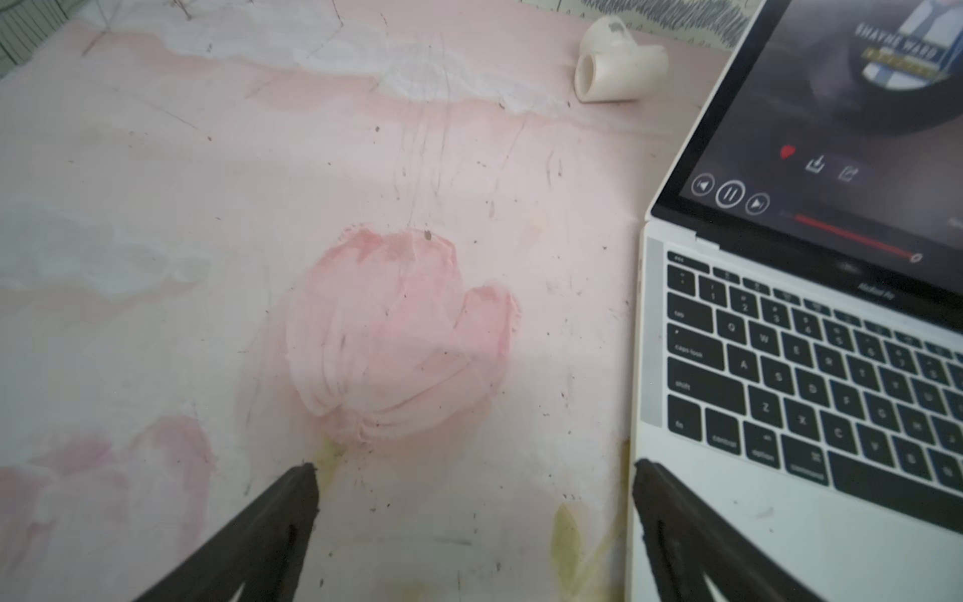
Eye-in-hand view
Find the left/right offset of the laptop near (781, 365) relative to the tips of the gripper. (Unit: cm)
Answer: right 16.3 centimetres
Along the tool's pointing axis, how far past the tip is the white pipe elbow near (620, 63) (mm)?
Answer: 227 millimetres
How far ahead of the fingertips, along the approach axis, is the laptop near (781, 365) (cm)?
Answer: 8.1 centimetres
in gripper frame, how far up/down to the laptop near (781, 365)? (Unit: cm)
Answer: down 2.5 centimetres
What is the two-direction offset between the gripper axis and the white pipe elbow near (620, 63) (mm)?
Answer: right 105 millimetres, up 116 millimetres
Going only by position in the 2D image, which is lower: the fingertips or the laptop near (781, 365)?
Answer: the fingertips
